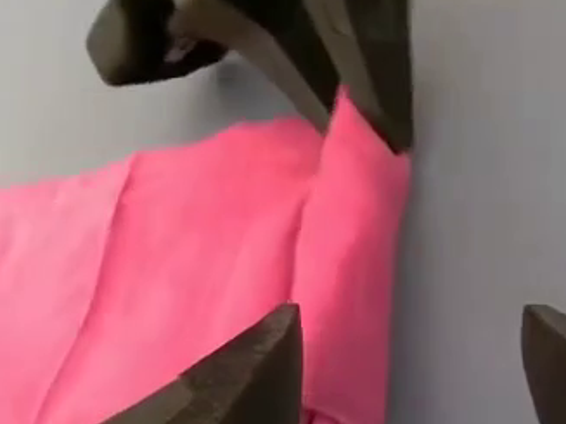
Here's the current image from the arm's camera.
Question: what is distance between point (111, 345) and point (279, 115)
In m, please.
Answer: roughly 0.112 m

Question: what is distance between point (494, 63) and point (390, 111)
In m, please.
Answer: roughly 0.046 m

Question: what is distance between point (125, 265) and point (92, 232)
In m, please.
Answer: roughly 0.028 m

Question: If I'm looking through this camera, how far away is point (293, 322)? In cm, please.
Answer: roughly 9.5 cm

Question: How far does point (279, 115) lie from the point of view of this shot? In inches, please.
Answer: roughly 9.4 in

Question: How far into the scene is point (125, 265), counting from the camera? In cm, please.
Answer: roughly 23.5 cm

